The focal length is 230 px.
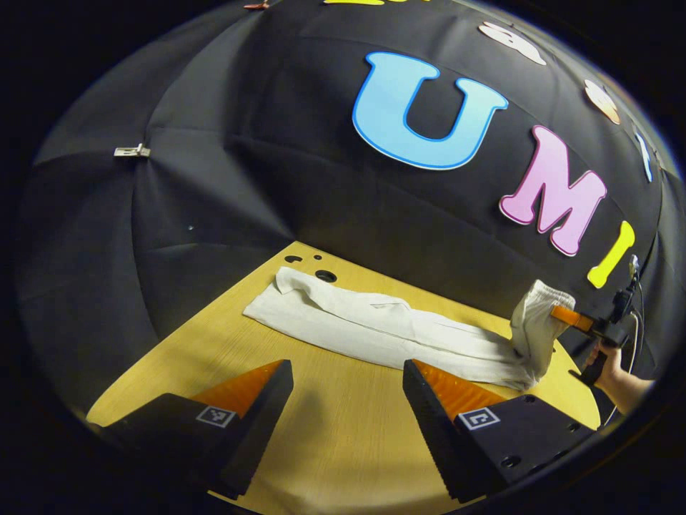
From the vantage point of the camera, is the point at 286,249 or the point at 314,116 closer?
the point at 314,116

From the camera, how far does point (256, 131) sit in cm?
44.0

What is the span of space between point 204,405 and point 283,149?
0.54 metres

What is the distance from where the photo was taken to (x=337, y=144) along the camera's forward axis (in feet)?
1.44

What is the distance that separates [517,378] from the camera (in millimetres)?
329

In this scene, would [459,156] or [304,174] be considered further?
[304,174]

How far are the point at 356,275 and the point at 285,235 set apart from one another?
0.765ft

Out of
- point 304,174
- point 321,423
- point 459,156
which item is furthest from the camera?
point 304,174

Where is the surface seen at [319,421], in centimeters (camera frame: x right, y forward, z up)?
(-3.1, 20.8, -22.4)

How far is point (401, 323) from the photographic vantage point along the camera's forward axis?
440 mm

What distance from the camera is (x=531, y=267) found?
48.9cm

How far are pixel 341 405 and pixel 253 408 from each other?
217 millimetres

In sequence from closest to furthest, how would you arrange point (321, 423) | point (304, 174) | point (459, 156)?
point (321, 423) → point (459, 156) → point (304, 174)

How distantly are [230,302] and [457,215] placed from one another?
0.52 meters

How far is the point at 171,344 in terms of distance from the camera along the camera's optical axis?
0.763ft

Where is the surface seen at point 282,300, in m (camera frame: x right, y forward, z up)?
(-0.114, 0.411, -0.091)

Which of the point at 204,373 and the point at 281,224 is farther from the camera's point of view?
the point at 281,224

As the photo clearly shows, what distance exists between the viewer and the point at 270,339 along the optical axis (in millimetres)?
318

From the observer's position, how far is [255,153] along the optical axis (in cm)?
47.5

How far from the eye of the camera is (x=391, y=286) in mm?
594

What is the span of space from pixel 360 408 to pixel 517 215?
558 mm

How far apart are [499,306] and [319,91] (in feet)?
2.74

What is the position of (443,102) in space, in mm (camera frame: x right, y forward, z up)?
(205, 341, 374)
